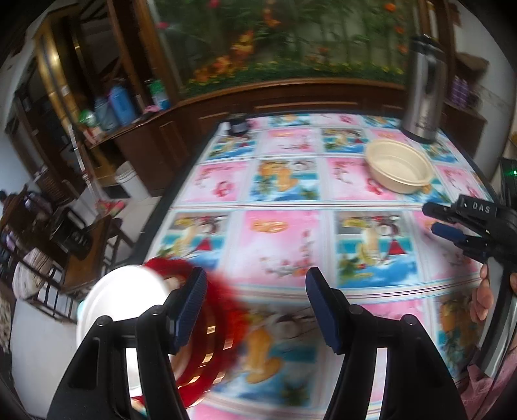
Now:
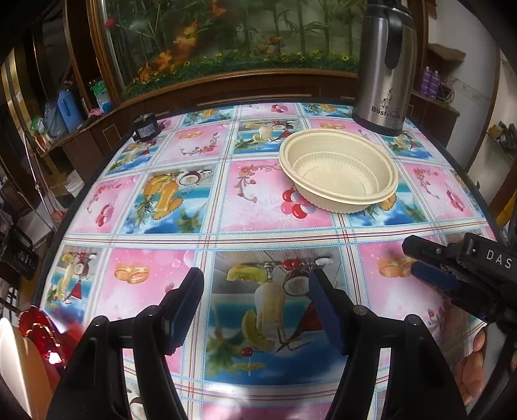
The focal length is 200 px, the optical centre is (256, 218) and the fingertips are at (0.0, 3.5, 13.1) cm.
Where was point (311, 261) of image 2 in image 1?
[388, 217]
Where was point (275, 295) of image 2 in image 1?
[373, 235]
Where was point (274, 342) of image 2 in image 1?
[376, 260]
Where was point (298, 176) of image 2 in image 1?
[380, 167]
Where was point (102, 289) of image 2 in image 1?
[240, 239]
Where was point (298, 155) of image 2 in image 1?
[374, 156]
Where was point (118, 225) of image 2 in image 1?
[244, 196]
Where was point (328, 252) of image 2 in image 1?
[397, 213]
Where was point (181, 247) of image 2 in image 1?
[308, 208]
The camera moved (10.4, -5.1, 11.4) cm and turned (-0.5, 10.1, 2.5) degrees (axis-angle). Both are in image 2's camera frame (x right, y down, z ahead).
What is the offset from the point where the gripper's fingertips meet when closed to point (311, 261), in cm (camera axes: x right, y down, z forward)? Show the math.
Match in image 1: (388, 217)
Lens distortion: too large to triangulate
Estimated depth ≈ 17.5 cm
Right of the camera ≈ 5.0 cm
Down from the camera ≈ 4.0 cm
Offset = (right, down, depth) - fingertips = (5.0, 4.0, 17.5) - (0.0, 3.5, 13.1) = (5.0, 0.5, 4.4) cm
Between the fingers? no
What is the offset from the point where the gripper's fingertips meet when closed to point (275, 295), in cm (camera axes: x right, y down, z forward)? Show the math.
Match in image 1: (373, 235)
Lens distortion: significant, but it mostly cancels in the depth
Without the rotation = (373, 235) rotated by (0.5, -10.1, -2.5) degrees = (330, 228)
Parallax in y = 228 - 295 = -67 px
Pixels from centre = 228 - 218 = 10 px
Depth = (focal length * move down - pixels from centre * move ahead) / parallax = (200 * (-5.1) - 10 * 11.4) / (-67) = (-1020 - 114) / (-67) = -1134 / (-67) = 16.9 cm
Right of the camera ≈ 1.7 cm
Down from the camera ≈ 6.9 cm
Offset = (right, down, depth) - fingertips = (1.7, 6.9, 16.9) - (0.0, 3.5, 13.1) = (1.7, 3.4, 3.8) cm
Between the fingers? no
